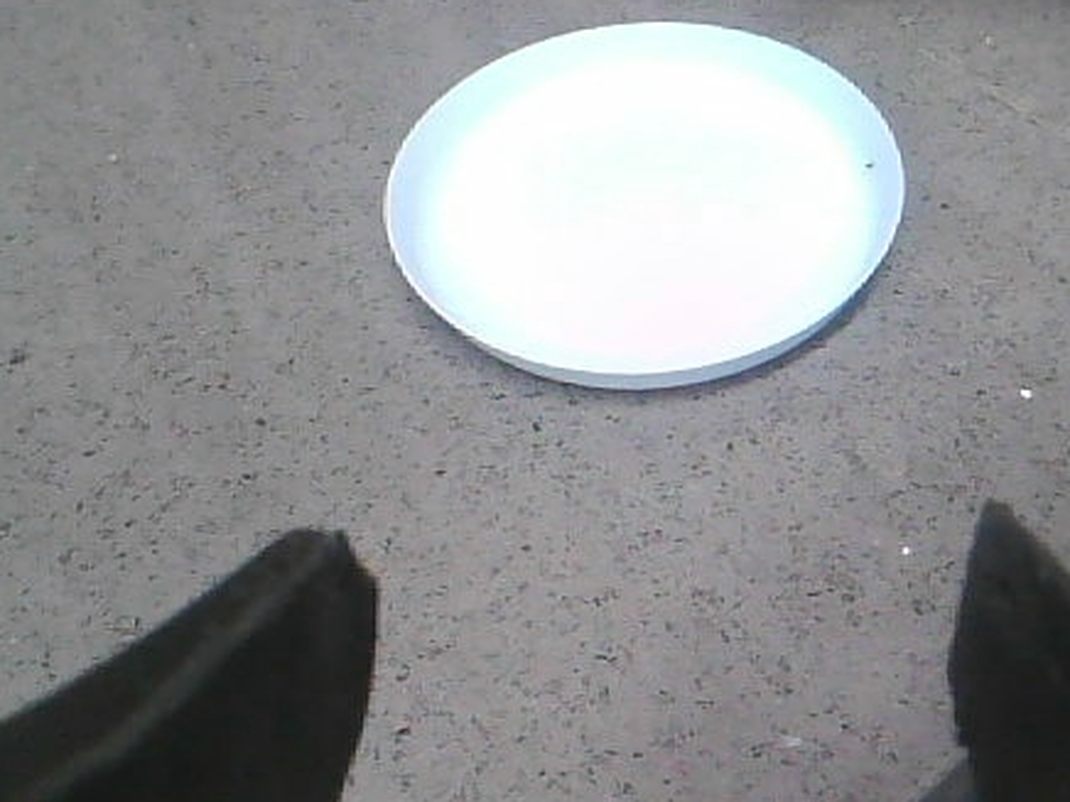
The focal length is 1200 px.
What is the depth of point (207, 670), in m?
0.08
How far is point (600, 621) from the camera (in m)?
0.34
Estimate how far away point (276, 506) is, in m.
0.37
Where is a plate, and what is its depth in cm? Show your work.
Pixel: (639, 204)
Edge pixels: (386, 206), (901, 206)
Span in the image = 901 − 386 = 515 px
Actual span ≈ 18.2 cm
Depth = focal length × actual span / span in the image = 1200 × 18.2 / 515 = 42.4 cm
